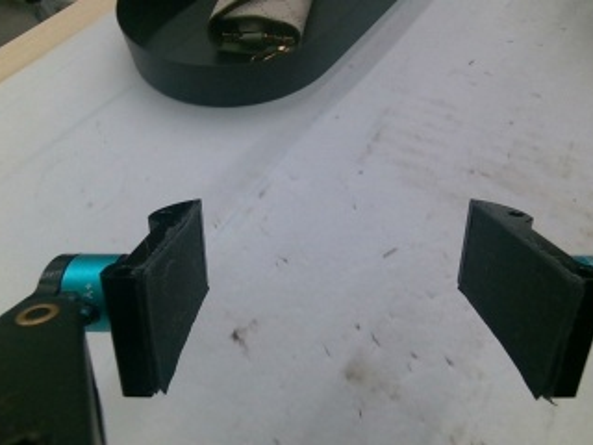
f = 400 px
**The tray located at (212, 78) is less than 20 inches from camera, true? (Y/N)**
Y

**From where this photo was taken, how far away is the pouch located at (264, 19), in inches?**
9.9 inches

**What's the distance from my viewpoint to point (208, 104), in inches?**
9.9 inches

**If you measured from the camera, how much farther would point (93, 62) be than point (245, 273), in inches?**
3.8 inches

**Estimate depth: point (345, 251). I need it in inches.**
7.6 inches

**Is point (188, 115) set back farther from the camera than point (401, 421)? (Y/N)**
Y

